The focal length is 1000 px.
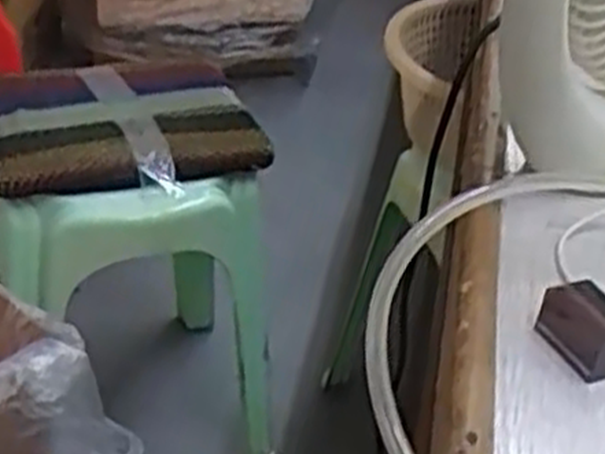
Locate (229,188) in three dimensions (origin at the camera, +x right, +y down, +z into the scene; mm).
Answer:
(-79, -42, 1087)

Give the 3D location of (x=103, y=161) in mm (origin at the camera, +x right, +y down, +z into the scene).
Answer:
(-211, -70, 1049)

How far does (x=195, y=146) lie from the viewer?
1.091m

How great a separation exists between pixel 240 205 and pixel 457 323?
666 millimetres

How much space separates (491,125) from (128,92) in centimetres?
63.7

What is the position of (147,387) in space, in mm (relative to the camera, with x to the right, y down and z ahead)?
(-235, 244, 1505)

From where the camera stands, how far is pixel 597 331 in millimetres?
432

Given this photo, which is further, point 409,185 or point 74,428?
point 409,185

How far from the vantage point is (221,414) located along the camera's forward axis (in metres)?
1.448

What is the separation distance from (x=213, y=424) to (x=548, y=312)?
41.16 inches

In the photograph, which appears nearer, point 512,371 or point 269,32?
point 512,371

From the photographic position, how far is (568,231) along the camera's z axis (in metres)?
0.528

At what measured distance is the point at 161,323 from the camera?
1528mm

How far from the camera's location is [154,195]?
3.378 ft

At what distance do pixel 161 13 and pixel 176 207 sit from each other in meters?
1.095

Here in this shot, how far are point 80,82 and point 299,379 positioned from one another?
22.20 inches

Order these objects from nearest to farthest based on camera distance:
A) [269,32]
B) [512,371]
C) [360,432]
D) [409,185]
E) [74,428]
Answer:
[512,371]
[74,428]
[409,185]
[360,432]
[269,32]

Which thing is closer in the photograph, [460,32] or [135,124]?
[135,124]

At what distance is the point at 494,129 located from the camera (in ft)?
2.009

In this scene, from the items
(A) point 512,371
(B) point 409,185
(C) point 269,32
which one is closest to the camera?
(A) point 512,371

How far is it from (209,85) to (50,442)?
550 mm

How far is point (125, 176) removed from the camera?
1.043m

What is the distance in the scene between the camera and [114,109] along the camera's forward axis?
1.127m
